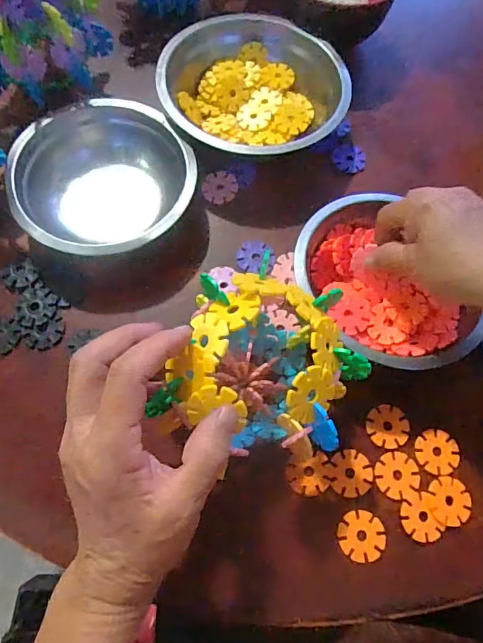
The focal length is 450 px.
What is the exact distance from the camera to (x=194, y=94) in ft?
1.399

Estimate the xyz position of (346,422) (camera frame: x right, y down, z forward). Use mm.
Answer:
(77, 74, 333)

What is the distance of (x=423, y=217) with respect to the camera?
0.286 m

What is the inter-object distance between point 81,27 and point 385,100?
0.286 m

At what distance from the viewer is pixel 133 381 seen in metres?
0.210

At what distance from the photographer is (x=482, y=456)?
1.086 feet

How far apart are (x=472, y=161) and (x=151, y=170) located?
29.9 cm

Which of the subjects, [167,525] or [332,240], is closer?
[167,525]

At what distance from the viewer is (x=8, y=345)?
0.340m

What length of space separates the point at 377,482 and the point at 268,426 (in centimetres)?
9.2

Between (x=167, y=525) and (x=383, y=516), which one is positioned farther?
(x=383, y=516)

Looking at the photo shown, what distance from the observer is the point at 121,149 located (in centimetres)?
38.2

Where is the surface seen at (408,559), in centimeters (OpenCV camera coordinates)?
(11.2, 16.0, 30.3)

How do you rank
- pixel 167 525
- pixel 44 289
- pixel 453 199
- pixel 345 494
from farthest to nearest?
pixel 44 289
pixel 345 494
pixel 453 199
pixel 167 525

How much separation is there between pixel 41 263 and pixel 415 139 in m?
0.362

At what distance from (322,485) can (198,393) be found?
135 millimetres

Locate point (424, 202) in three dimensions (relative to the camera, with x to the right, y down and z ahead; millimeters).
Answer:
(117, -76, 289)

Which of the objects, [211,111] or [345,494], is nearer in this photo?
[345,494]

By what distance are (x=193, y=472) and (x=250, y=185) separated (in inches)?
10.71

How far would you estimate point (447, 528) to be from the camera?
1.020ft

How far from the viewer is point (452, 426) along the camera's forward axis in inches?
13.33

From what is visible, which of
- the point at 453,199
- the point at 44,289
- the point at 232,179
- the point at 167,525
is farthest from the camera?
the point at 232,179

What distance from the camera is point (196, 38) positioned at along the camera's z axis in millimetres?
389
